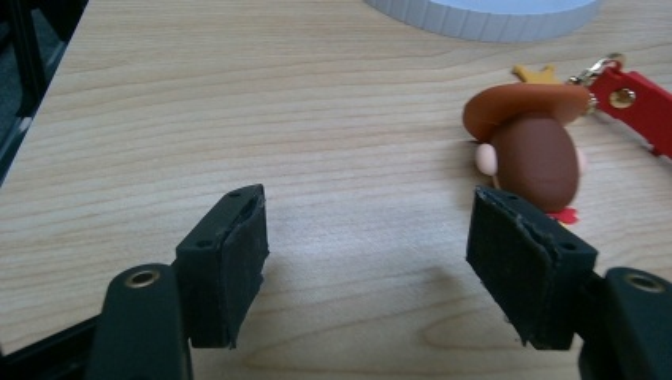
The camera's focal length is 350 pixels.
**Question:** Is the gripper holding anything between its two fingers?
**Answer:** No, it's empty

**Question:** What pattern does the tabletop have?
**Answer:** Light wood grain

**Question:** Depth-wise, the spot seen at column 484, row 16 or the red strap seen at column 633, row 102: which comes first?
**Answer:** The red strap

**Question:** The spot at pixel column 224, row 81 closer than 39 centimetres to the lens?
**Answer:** Yes

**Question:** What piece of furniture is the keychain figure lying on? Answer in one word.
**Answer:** Table

